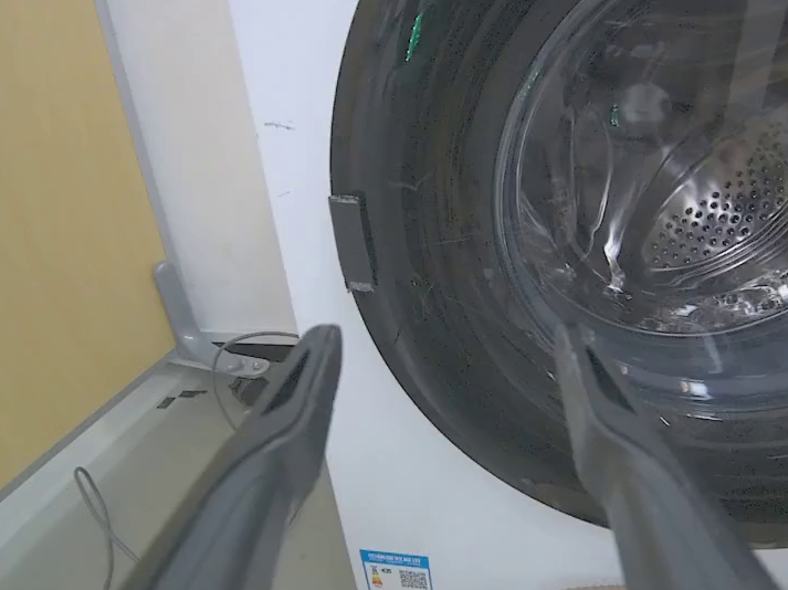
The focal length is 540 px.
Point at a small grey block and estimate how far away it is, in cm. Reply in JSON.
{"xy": [350, 244], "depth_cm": 33.4}
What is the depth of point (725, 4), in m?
0.296
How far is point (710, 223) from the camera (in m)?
0.382
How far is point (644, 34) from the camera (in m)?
0.310
